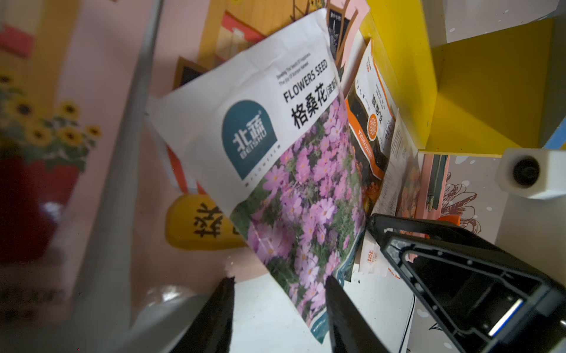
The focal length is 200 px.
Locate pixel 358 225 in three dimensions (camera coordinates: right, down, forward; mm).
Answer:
(64, 40, 160)

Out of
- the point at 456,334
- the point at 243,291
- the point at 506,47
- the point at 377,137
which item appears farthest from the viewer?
the point at 506,47

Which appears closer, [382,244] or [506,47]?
[382,244]

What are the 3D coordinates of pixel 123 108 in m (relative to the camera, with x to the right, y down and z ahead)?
(-0.048, -0.018, 0.060)

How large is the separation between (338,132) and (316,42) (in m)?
0.049

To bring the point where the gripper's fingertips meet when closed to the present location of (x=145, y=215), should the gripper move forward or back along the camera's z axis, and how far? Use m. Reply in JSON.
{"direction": "back", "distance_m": 0.027}

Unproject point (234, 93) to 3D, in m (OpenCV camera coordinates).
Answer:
(-0.017, -0.027, 0.074)

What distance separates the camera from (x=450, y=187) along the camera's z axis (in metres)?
0.639

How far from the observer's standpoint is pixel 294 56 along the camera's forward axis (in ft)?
0.312

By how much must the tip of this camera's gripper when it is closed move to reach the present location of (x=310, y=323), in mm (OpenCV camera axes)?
(19, 39, 30)

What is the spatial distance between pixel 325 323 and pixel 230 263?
0.283 ft

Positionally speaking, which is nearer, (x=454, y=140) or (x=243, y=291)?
(x=243, y=291)

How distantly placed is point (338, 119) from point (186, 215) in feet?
0.324

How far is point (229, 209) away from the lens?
0.075 metres

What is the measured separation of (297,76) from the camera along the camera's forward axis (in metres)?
0.096

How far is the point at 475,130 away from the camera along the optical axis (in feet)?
1.021

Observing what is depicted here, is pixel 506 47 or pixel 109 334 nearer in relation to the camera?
pixel 109 334

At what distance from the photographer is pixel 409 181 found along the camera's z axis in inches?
12.61

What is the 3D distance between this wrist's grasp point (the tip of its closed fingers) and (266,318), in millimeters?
42

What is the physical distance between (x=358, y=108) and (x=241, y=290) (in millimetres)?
150

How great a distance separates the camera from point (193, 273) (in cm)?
8.3

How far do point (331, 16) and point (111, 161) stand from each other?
13.7 centimetres

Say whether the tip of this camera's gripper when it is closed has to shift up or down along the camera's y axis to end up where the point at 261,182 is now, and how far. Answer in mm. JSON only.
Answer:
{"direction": "up", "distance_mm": 46}

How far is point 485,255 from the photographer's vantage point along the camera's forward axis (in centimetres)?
12.6

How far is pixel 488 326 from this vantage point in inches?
4.72

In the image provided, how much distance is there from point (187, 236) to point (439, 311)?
0.168m

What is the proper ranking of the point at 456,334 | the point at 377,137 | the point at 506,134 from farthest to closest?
the point at 506,134 > the point at 377,137 > the point at 456,334
